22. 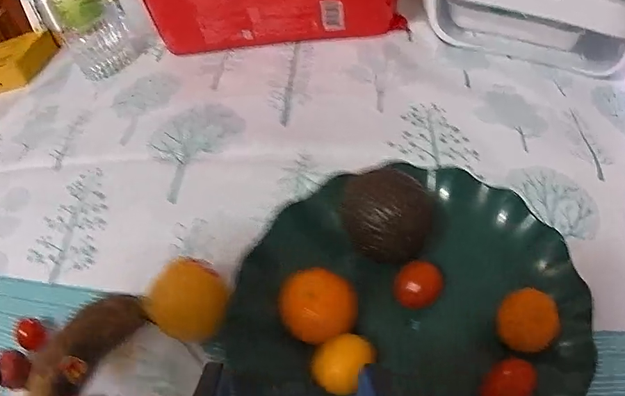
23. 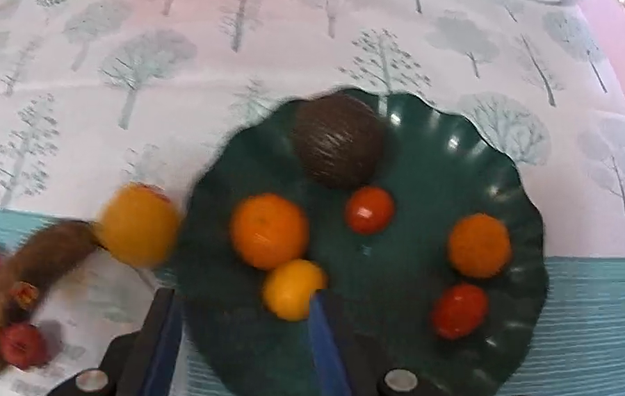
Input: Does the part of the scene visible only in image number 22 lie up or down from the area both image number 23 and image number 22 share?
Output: Up
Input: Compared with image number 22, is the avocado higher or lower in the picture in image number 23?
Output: Higher
